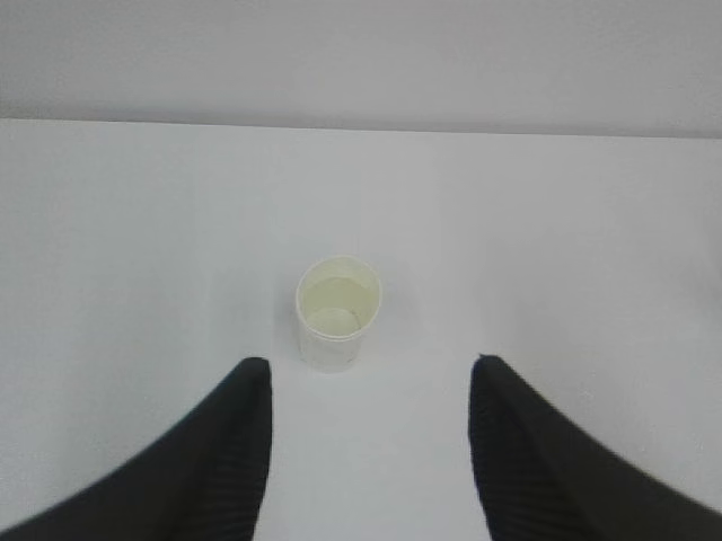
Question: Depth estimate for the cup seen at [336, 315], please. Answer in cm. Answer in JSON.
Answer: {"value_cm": 49.5}

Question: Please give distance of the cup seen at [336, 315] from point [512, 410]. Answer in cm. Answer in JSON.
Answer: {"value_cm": 40.6}

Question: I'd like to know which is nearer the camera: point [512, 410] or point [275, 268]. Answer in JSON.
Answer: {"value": "point [512, 410]"}

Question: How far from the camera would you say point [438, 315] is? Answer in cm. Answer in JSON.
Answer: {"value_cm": 53.8}

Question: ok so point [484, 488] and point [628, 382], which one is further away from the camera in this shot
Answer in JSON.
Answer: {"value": "point [628, 382]"}

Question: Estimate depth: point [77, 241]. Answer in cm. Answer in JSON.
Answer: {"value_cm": 53.8}

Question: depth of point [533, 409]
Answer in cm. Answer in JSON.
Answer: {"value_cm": 9.3}

